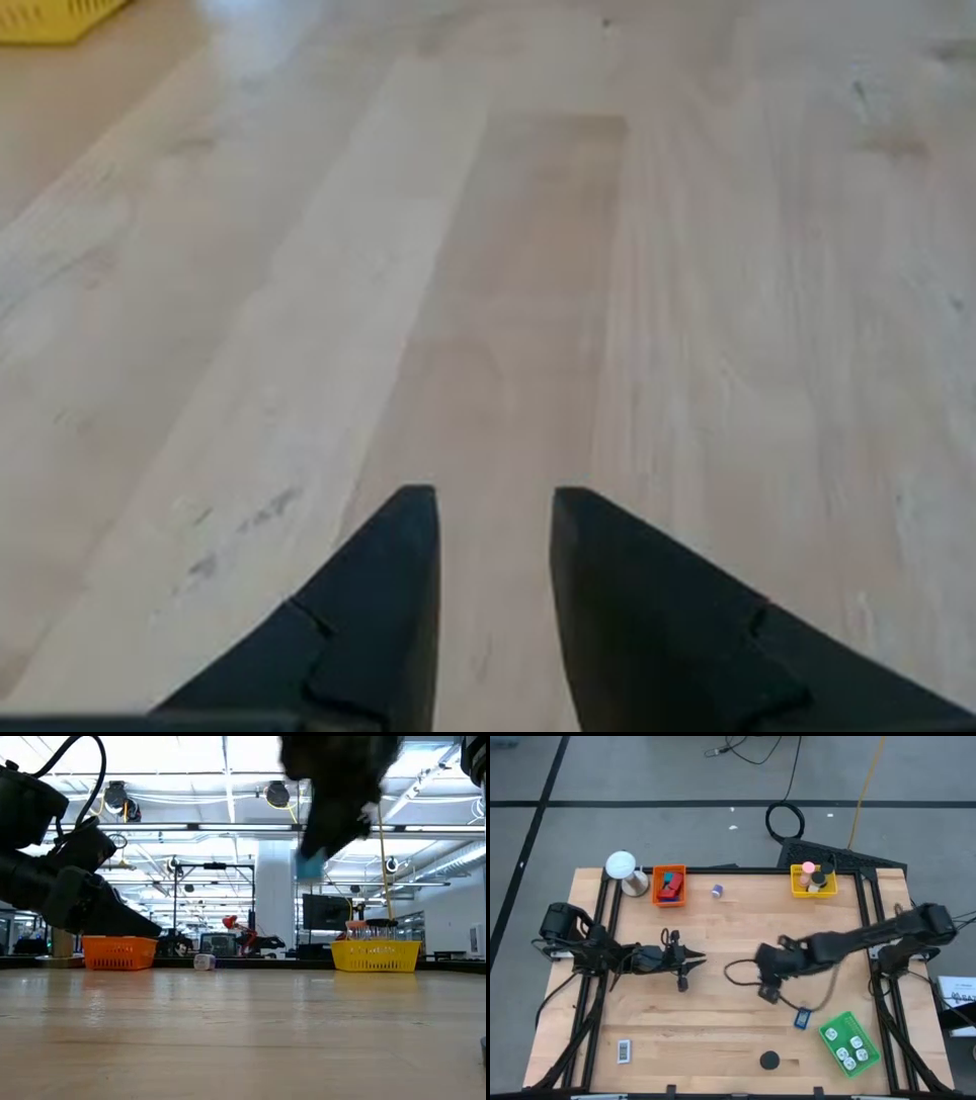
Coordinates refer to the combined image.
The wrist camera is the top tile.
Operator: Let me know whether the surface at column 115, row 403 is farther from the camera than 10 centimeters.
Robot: yes
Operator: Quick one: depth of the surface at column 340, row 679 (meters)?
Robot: 0.062 meters
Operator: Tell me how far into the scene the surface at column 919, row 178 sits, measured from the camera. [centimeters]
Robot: 28.7 centimeters
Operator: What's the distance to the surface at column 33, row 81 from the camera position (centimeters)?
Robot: 37.4 centimeters
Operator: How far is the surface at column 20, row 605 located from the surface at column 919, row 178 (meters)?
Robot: 0.268 meters
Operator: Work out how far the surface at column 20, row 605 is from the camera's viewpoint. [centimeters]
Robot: 16.8 centimeters
